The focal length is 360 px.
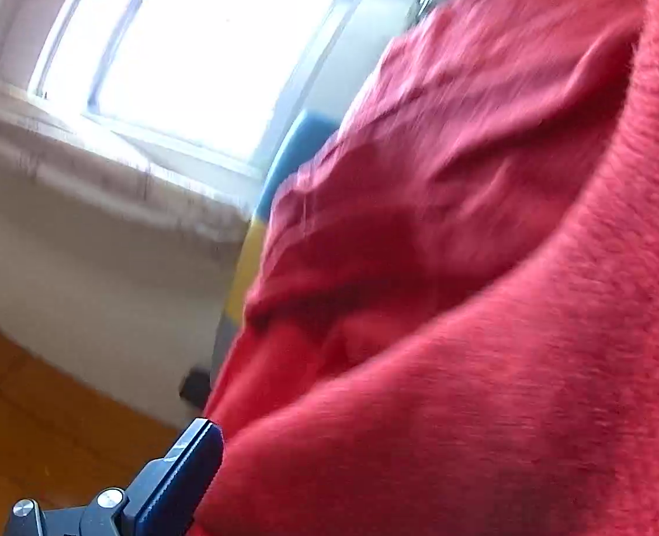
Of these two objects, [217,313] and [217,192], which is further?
[217,313]

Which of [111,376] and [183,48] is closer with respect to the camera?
[183,48]

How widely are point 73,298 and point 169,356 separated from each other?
1.951 feet

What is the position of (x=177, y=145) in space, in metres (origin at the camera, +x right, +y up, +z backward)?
(-0.589, 0.482, -1.258)

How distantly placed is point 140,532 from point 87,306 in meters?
1.805

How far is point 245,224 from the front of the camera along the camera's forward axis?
4.008 ft

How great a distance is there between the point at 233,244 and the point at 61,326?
1151mm

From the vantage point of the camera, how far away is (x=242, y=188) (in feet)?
3.975

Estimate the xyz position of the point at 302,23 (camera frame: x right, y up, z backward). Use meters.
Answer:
(-0.132, 0.953, -1.168)

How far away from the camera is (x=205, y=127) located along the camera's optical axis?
1.295 m

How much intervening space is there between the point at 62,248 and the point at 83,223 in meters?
0.208

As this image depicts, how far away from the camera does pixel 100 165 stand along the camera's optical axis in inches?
42.76

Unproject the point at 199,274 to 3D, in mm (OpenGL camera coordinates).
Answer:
(-524, -17, -1393)

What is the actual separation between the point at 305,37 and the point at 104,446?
1.979 m

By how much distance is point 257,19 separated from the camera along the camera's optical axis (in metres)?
1.174

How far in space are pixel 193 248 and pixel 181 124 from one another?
0.511 meters

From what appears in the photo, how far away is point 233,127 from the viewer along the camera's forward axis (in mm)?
1290

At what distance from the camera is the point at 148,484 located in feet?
0.221

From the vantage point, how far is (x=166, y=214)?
1168mm

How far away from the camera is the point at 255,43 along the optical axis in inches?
47.36

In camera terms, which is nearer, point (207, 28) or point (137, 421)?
point (207, 28)
